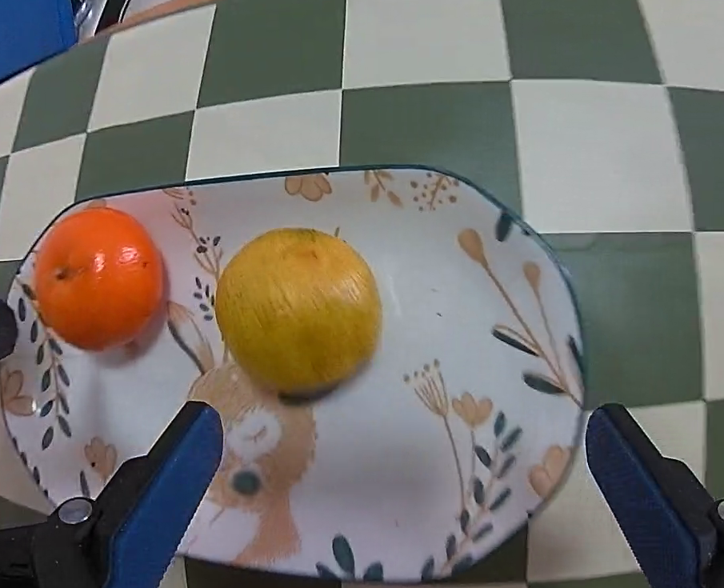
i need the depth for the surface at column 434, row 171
The camera is 0.176m from the surface at column 434, row 171.
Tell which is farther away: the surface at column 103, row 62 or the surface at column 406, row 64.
The surface at column 103, row 62, it's more distant.
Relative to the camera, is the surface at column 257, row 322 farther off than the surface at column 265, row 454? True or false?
false
